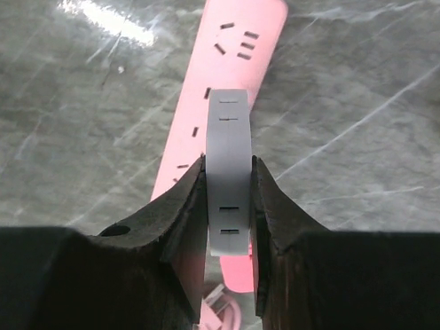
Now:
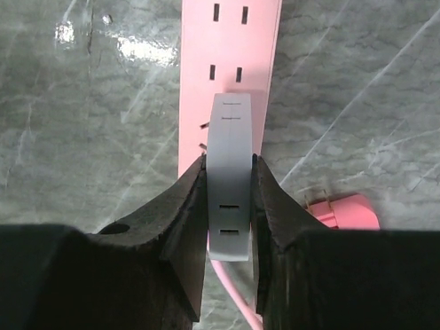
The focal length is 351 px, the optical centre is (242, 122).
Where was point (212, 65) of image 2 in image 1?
[196, 126]
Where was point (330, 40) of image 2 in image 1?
[287, 119]
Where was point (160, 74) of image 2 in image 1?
[153, 116]
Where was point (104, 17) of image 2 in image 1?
[120, 67]
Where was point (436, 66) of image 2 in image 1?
[359, 152]
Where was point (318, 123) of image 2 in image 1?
hidden
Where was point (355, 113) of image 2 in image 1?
[295, 173]
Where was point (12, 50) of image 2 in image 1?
[38, 74]
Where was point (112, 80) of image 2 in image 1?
[114, 113]
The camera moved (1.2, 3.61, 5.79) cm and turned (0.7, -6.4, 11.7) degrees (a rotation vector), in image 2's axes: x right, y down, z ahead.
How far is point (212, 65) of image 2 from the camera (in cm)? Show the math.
Match in image 1: (196, 126)
Lens distortion: small
Without the rotation = (196, 126) rotated by (-0.7, 6.4, -11.7) degrees = (237, 135)
Parallax in y = 135 - 65 = 70 px
Pixels from centre = 135 - 122 = 13 px
Depth = (focal length * move down - pixels from centre * move ahead) / parallax = (351 * 3.61 - 13 * 5.79) / 70 = (1267.11 - 75.27) / 70 = 1191.84 / 70 = 17.0 cm
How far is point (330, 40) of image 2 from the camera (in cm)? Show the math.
Match in image 1: (287, 119)
Lens distortion: small
Without the rotation = (287, 119) rotated by (-0.7, 6.4, -11.7) degrees = (326, 110)
Parallax in y = 110 - 40 = 70 px
Pixels from centre = 110 - 122 = -12 px
Depth = (focal length * move down - pixels from centre * move ahead) / parallax = (351 * 3.61 - (-12) * 5.79) / 70 = (1267.11 - (-69.48)) / 70 = 1336.59 / 70 = 19.1 cm
